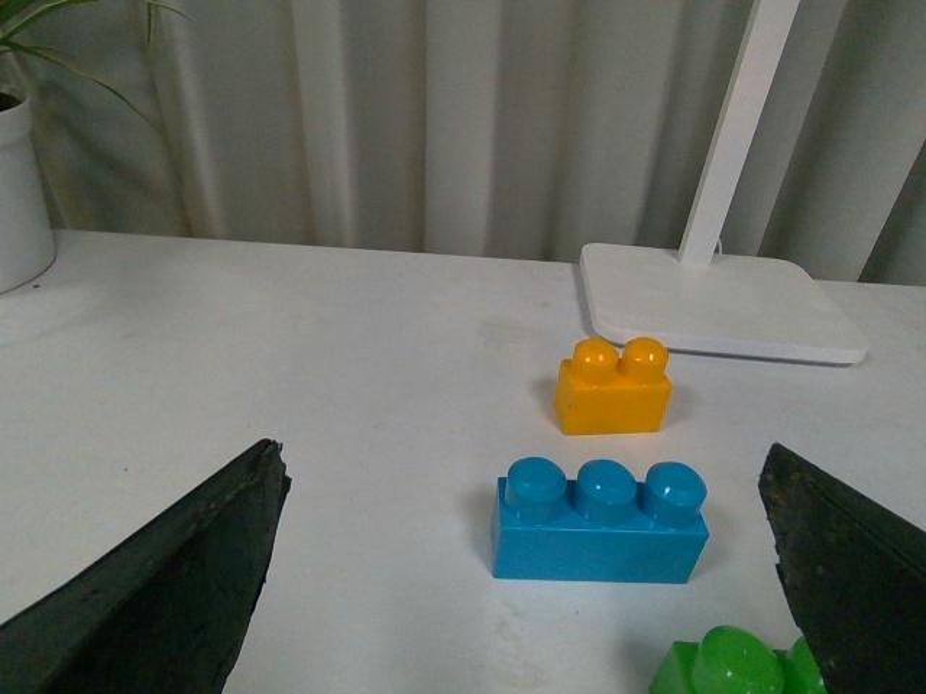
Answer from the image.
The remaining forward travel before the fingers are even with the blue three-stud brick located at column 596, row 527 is 10.7 cm.
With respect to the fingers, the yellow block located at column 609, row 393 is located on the right.
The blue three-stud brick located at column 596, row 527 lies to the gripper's right.
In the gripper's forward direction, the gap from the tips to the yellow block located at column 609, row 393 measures 21.5 cm.
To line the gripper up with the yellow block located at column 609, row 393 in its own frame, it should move 8.0 cm to the right and 13.0 cm down.
